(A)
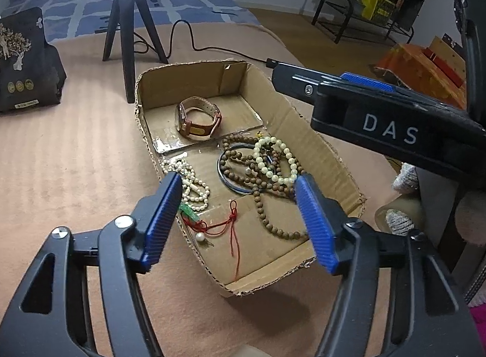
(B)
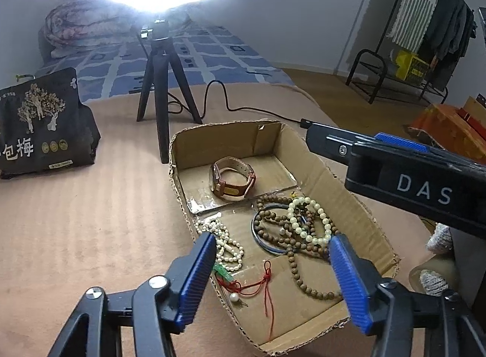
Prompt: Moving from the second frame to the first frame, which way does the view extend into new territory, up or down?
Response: Down.

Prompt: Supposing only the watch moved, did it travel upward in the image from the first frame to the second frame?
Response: No.

